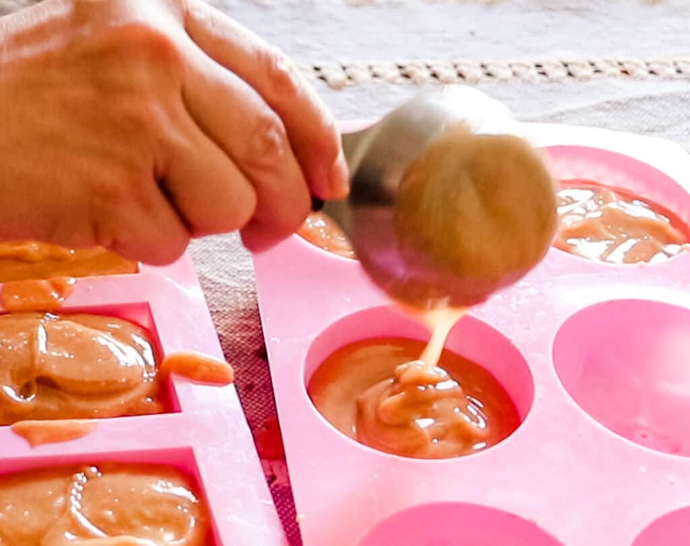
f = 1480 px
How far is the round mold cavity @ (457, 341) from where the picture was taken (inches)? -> Approximately 19.6 inches.
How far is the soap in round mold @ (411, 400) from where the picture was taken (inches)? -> Approximately 18.4 inches.
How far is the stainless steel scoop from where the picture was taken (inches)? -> Approximately 15.3 inches.
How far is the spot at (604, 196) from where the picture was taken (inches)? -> Approximately 22.4 inches.
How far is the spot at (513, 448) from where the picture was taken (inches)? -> Approximately 17.3 inches.
